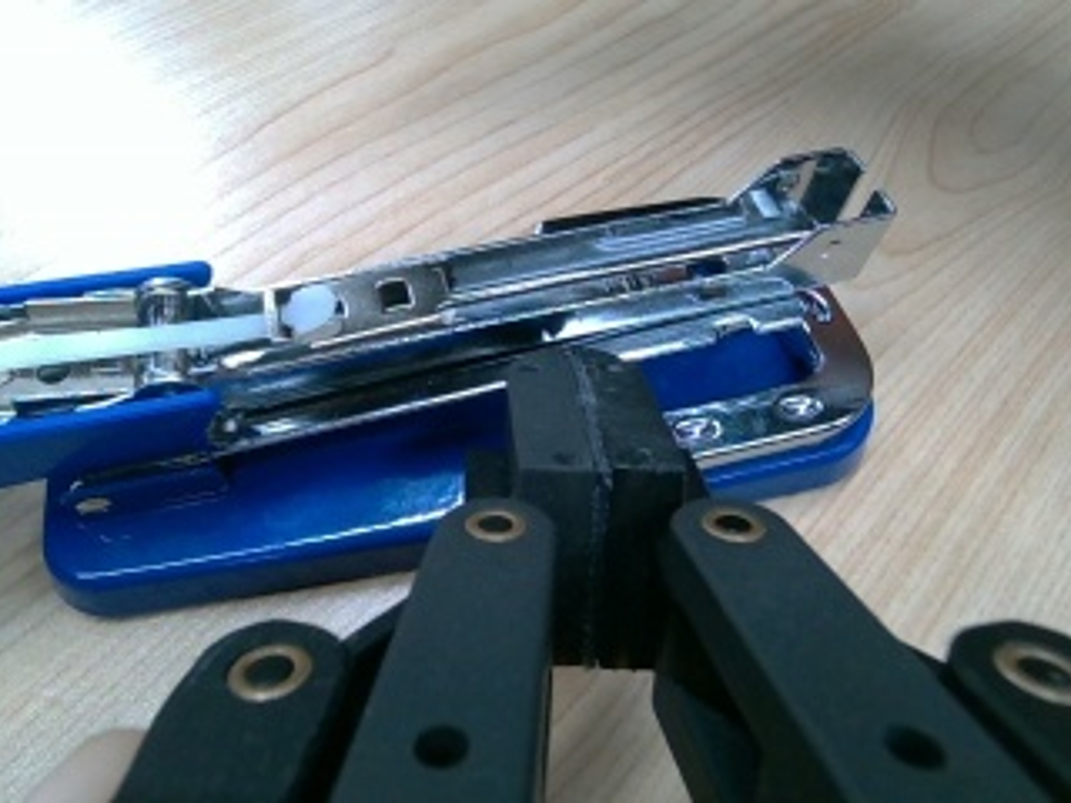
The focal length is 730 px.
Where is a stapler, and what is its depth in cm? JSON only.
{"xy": [195, 403], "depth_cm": 9.1}
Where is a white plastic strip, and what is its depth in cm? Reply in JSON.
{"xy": [35, 349], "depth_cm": 9.4}
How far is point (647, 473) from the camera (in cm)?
7.6
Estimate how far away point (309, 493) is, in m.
0.107
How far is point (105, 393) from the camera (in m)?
0.091
